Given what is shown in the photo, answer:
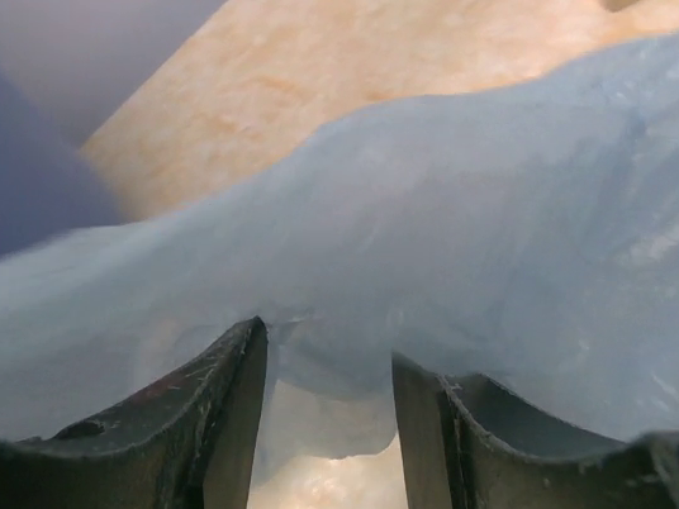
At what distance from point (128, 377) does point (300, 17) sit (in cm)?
34.4

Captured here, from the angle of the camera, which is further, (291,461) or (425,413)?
(291,461)

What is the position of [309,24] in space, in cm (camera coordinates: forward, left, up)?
(46.3, 2.5, 19.6)

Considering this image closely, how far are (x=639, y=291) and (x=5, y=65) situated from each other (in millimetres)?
522

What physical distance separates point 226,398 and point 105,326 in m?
0.208

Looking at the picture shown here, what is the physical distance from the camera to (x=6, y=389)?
262 millimetres

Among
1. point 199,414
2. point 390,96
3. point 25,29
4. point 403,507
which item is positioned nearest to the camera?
point 199,414

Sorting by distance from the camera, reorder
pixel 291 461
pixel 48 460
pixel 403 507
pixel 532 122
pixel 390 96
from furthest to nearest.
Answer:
pixel 390 96
pixel 532 122
pixel 291 461
pixel 403 507
pixel 48 460

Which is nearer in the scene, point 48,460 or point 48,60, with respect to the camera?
point 48,460

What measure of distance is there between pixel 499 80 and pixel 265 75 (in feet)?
0.633

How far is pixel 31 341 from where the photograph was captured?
0.267 metres

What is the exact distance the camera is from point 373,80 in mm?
393

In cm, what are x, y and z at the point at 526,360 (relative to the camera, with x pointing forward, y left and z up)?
(23.7, -8.1, -4.6)

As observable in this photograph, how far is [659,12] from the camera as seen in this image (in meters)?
0.331

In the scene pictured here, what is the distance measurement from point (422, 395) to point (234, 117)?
0.372 metres

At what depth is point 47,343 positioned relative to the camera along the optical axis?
0.270 meters

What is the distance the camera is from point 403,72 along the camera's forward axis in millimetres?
387

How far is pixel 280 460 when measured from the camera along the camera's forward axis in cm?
26.5

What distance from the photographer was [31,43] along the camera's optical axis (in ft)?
1.592

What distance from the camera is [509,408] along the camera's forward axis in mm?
84

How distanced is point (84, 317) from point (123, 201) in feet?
0.554

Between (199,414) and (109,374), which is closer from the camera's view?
(199,414)

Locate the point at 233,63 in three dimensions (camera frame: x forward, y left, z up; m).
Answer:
(0.472, 0.091, 0.165)
